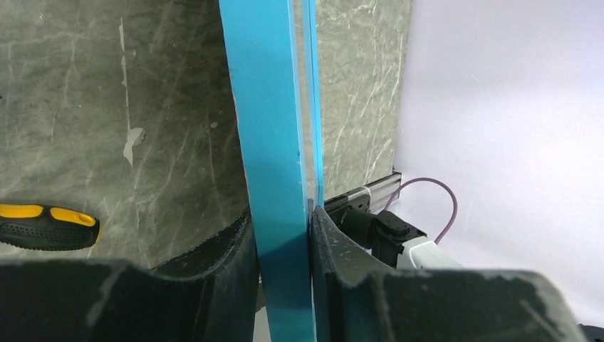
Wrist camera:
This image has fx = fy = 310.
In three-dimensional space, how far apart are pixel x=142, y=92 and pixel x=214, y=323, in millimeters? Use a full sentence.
The segment joining pixel x=142, y=92 and pixel x=214, y=323 has a length of 245 mm.
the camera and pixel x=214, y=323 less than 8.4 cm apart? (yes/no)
yes
